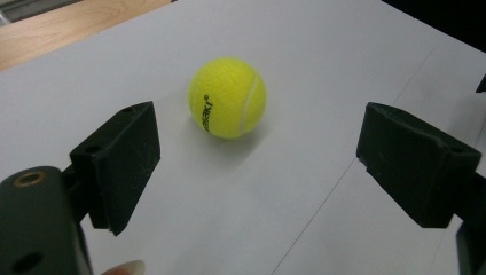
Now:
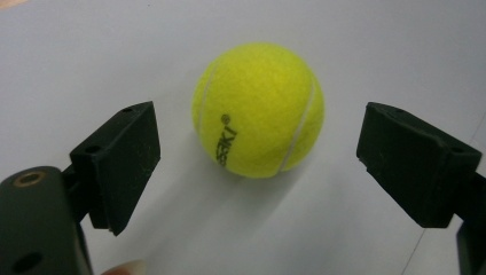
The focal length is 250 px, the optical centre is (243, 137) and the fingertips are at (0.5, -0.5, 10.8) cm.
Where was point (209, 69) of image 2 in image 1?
[196, 73]
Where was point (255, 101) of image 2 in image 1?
[221, 86]
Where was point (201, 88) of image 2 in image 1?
[192, 84]
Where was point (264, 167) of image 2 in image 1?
[230, 126]
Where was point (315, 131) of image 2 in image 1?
[258, 104]
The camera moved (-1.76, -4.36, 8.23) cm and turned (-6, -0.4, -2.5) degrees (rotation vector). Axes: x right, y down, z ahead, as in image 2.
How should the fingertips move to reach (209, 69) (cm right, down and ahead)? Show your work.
In image 1: (196, 73)
Lens distortion: small
With the camera's turn undone = (196, 73) rotated by (6, 0.4, 2.5) degrees = (200, 42)
Shift in y = 42 − 69 = -27 px
Pixels from centre = 42 − 137 = -95 px
Depth = (focal length × move down − pixels from centre × move ahead) ÷ shift = (250 × (-4.36) − (-95) × 8.23) ÷ (-27) = (-1090 − (-781.85)) ÷ (-27) = -308.15 ÷ (-27) = 11.4 cm
Right of the camera = (x − centre x) × depth ÷ focal length = (209 − 243) × 11.4 ÷ 250 = -1.6 cm
Down from the camera = (y − centre y) × depth ÷ focal length = (69 − 137) × 11.4 ÷ 250 = -3.1 cm
Offset = (right, down, depth) − fingertips = (-1.6, -3.1, 11.4) − (0.5, -0.5, 10.8) = (-2.1, -2.6, 0.6) cm
Would the fingertips close on that exact spot? no
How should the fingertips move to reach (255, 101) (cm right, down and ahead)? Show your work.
In image 1: (221, 86)
Lens distortion: small
With the camera's turn undone = (221, 86) rotated by (6, 0.4, 2.5) degrees = (225, 57)
Shift in y = 57 − 101 = -44 px
Pixels from centre = 57 − 137 = -80 px
Depth = (focal length × move down − pixels from centre × move ahead) ÷ shift = (250 × (-4.36) − (-80) × 8.23) ÷ (-44) = (-1090 − (-658.4)) ÷ (-44) = -431.6 ÷ (-44) = 9.8 cm
Right of the camera = (x − centre x) × depth ÷ focal length = (255 − 243) × 9.8 ÷ 250 = 0.5 cm
Down from the camera = (y − centre y) × depth ÷ focal length = (101 − 137) × 9.8 ÷ 250 = -1.4 cm
Offset = (right, down, depth) − fingertips = (0.5, -1.4, 9.8) − (0.5, -0.5, 10.8) = (0.0, -0.9, -1.0) cm
Would the fingertips close on that exact spot? maybe
